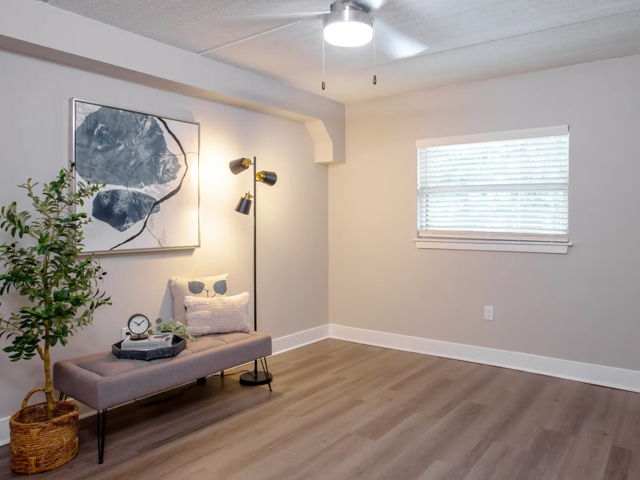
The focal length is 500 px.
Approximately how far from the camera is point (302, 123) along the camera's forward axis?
504 cm

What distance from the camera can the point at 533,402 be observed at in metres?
3.45

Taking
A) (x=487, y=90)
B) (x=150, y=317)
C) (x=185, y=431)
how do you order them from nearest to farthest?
(x=185, y=431) → (x=150, y=317) → (x=487, y=90)

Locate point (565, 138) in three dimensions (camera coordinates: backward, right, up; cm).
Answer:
(-396, 198, 81)

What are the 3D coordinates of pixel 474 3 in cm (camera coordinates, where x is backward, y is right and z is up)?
(-280, 88, 134)

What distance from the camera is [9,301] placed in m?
2.87

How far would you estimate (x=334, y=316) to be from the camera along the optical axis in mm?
5413

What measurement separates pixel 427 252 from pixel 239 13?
2.75 meters

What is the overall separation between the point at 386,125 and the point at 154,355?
3.16 meters

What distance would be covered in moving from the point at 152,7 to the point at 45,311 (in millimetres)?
1790

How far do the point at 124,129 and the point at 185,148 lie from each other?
20.5 inches

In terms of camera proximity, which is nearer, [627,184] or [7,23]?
[7,23]

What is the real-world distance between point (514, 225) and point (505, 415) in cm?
167

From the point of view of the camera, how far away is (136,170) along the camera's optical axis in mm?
3468

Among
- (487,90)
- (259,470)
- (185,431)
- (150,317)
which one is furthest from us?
(487,90)

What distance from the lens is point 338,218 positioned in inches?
211

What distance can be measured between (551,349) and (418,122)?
2.34m

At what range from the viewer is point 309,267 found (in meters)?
5.15

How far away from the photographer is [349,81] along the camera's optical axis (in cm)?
435

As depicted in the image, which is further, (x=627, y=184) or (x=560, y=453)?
(x=627, y=184)

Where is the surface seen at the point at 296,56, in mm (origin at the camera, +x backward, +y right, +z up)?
(-3677, -172, 1367)

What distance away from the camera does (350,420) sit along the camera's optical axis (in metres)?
3.16

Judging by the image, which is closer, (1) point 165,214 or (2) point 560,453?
(2) point 560,453
